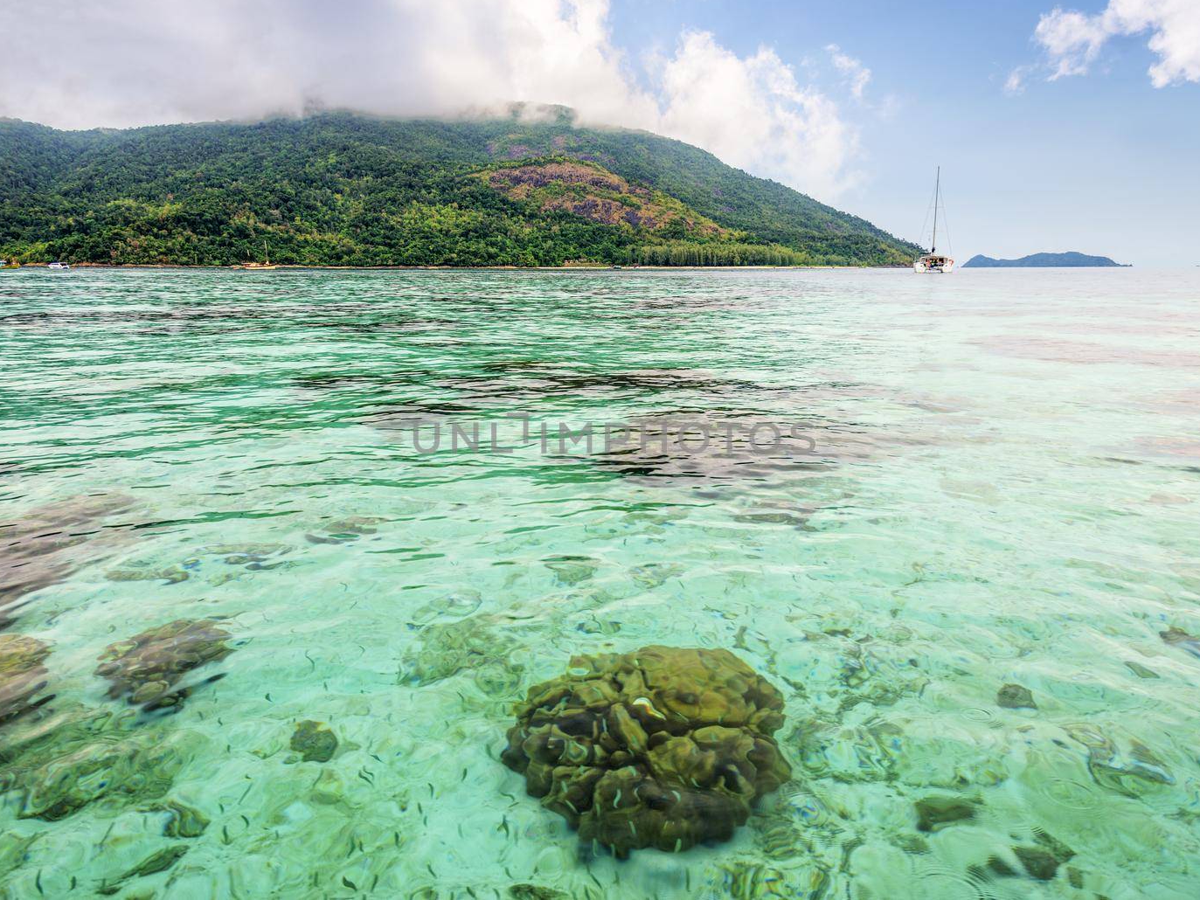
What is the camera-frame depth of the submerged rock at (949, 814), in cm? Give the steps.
Edge pixels: (916, 816), (977, 810)
Physical span across the line of sight ~ 36.3 cm
Span in the image = sqrt((977 - 916)**2 + (816 - 810)**2) = 61 px
Focal length ~ 620 px
Distance = focal length * physical span / span in the image = 620 * 36.3 / 61 = 369.0 cm
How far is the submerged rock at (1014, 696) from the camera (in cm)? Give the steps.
Edge pixels: (995, 701), (1035, 702)
Physical span across the line of sight ~ 29.8 cm
Span in the image = sqrt((1035 - 995)**2 + (702 - 701)**2) = 40 px
Distance = focal length * physical span / span in the image = 620 * 29.8 / 40 = 461.9 cm
